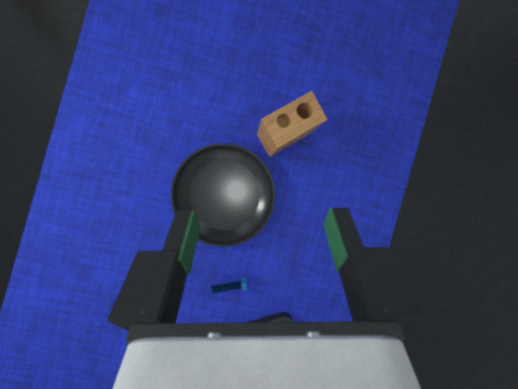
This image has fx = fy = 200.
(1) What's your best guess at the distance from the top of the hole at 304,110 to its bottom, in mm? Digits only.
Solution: 36
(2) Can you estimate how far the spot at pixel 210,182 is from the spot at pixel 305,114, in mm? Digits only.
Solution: 164
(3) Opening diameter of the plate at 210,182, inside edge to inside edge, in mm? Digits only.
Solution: 141
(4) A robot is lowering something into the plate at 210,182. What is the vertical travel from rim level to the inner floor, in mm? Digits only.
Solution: 18
